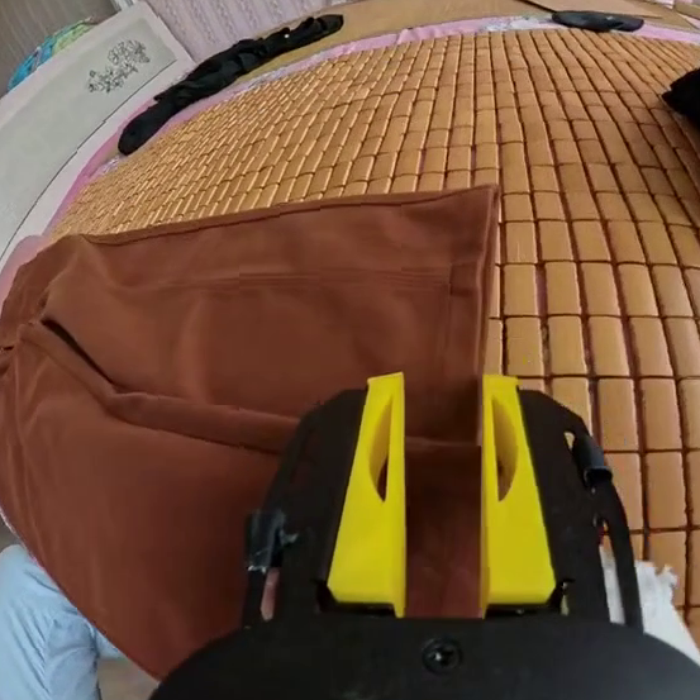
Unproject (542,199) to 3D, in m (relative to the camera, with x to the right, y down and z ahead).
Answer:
(0.126, -0.108, 0.208)

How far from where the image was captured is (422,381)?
0.176 meters

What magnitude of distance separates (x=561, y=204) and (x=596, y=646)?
0.246 meters

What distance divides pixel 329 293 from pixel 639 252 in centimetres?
19.5

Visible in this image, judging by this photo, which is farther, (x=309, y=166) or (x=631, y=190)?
(x=309, y=166)

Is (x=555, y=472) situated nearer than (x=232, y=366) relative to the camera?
Yes

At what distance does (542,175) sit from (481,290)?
12.5 cm

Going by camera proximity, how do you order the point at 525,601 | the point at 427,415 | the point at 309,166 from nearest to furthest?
the point at 525,601, the point at 427,415, the point at 309,166

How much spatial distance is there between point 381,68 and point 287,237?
38.1 centimetres

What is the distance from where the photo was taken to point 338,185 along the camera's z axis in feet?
1.007

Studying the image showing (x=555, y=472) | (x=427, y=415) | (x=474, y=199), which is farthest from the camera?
(x=474, y=199)

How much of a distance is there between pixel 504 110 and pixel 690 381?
30.1 cm

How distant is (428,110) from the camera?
0.322 metres

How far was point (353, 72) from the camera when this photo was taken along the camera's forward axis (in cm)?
47.4

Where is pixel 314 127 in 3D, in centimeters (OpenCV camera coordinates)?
(-5.6, -27.0, 39.6)

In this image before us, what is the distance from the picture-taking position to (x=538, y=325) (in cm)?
16.7

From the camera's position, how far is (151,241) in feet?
1.256

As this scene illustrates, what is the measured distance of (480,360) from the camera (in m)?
0.168

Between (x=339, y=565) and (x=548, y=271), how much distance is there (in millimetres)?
185

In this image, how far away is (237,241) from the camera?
0.993 ft

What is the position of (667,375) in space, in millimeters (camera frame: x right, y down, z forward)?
(151, 10, 124)

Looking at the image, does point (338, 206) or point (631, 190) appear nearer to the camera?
point (631, 190)

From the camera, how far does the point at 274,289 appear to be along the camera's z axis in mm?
251
